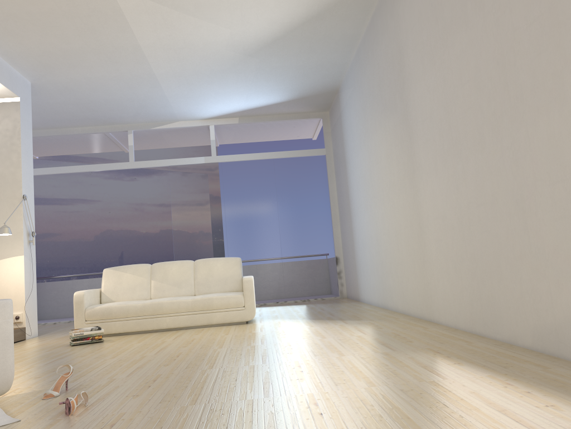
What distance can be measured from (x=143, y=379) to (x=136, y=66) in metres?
5.00

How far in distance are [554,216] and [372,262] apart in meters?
4.35

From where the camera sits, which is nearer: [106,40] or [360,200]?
[106,40]

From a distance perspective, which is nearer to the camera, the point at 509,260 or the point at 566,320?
the point at 566,320

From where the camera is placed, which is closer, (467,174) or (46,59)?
(467,174)

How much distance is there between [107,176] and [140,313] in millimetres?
9124

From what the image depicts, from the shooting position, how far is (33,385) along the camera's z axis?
323cm

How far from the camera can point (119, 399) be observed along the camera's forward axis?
8.62ft

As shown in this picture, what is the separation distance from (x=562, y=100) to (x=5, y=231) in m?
5.85

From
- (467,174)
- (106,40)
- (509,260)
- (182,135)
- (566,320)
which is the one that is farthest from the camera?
(182,135)

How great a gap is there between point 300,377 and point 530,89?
2.09m

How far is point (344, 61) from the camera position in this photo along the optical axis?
7317 millimetres

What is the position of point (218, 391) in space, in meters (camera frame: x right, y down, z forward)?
(-0.36, 0.94, 2.62)

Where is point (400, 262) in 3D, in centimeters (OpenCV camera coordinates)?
(130, 54, 560)

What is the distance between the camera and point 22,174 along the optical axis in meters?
6.63

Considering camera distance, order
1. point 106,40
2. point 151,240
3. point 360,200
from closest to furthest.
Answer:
point 106,40
point 360,200
point 151,240

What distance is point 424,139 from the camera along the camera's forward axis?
14.9 feet

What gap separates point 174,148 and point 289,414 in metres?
14.9

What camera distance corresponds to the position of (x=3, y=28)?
5.59 m

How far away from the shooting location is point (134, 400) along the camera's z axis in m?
2.58

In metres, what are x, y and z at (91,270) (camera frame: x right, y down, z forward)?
(-5.26, 1.52, 13.43)

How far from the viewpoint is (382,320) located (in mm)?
5196

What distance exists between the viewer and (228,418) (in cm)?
212
